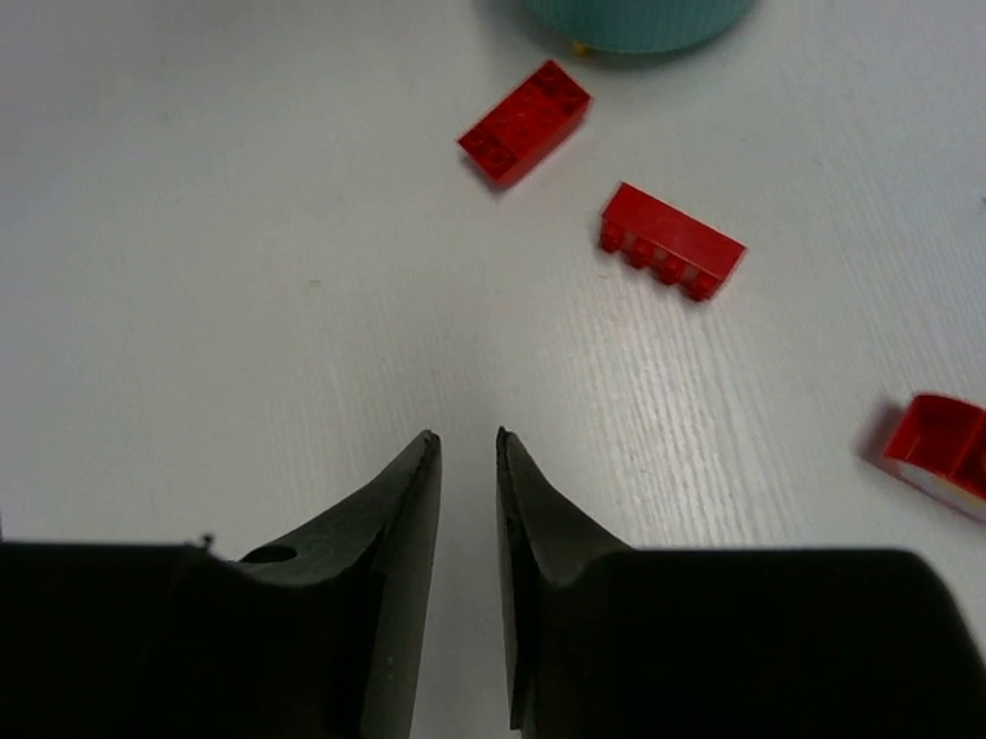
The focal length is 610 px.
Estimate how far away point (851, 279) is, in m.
0.28
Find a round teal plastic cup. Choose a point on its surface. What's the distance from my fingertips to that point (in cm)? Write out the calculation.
Where the fingertips would meet: pixel (467, 445), depth ≈ 14.9 cm
Round teal plastic cup: pixel (624, 26), depth ≈ 27.0 cm
Forward = object depth - fingertip depth = 27.0 - 14.9 = 12.1 cm
Right of the fingertips ≈ 6.6 cm
Down from the fingertips ≈ -17.6 cm
Distance = √(forward² + right² + down²) = √(12.1² + 6.6² + (-17.6)²) = 22.4 cm
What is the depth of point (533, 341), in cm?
30.2
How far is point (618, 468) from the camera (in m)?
0.29
